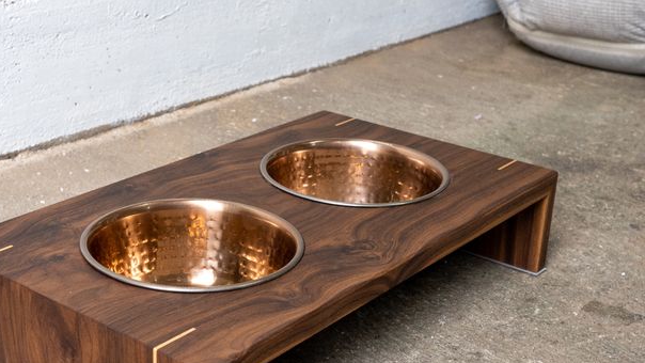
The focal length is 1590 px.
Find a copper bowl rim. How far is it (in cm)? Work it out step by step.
Pixel: (181, 204)
Edge pixels: (80, 238), (302, 240)
Size in the image = sqrt((302 - 80)^2 + (240 - 238)^2) = 222 px
Real size ≈ 16.8 cm
Depth = focal length * real size / size in the image = 1590 * 16.8 / 222 = 120.3 cm
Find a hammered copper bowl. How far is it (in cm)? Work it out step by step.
Pixel: (191, 246)
Edge pixels: (80, 243), (302, 246)
Size in the image = sqrt((302 - 80)^2 + (246 - 243)^2) = 222 px
Real size ≈ 17.2 cm
Depth = focal length * real size / size in the image = 1590 * 17.2 / 222 = 123.2 cm
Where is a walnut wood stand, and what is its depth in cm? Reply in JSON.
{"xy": [225, 334], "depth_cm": 103.9}
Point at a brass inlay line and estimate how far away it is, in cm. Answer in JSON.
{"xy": [157, 360], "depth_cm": 101.8}
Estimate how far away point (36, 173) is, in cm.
160.4
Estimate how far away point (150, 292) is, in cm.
108.8
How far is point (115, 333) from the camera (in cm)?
103.7
